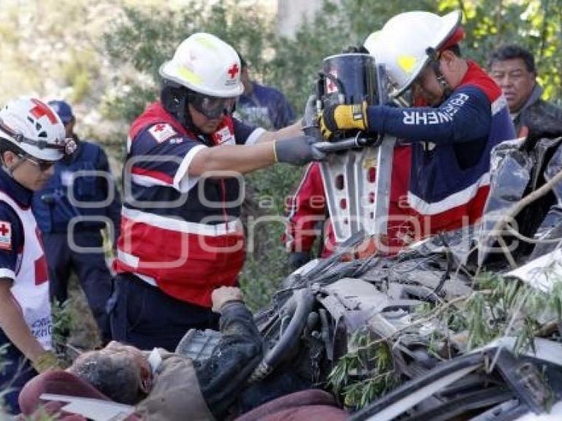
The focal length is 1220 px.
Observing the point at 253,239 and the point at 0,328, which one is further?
the point at 253,239

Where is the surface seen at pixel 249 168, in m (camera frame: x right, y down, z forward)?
(-0.15, -0.20, 5.82)

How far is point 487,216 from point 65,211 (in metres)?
5.22

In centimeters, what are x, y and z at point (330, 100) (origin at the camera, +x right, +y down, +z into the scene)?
(22, -48, 532)

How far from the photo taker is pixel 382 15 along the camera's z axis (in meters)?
10.3

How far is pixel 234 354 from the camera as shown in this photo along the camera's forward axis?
4371mm

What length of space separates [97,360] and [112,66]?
23.6 ft

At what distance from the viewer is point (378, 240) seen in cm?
535

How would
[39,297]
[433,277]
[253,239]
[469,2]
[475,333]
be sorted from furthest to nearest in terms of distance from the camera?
1. [469,2]
2. [253,239]
3. [39,297]
4. [433,277]
5. [475,333]

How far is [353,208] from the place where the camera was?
5481 mm

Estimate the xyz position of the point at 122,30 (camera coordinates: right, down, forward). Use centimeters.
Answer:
(-134, -152, 1026)

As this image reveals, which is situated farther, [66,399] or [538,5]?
[538,5]

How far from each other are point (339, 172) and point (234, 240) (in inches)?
35.4

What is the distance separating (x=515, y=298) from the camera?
352 centimetres

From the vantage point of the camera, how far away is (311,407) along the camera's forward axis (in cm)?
412

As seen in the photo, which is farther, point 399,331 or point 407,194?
point 407,194

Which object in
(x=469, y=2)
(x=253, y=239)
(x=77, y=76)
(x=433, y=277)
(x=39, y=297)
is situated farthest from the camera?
(x=77, y=76)

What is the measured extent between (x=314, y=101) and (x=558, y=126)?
50.6 inches

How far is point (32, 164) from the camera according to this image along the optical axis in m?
5.35

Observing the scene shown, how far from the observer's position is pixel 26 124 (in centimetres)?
538

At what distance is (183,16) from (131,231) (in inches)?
180

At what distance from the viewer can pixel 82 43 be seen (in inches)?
762

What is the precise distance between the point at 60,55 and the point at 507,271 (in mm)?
15990
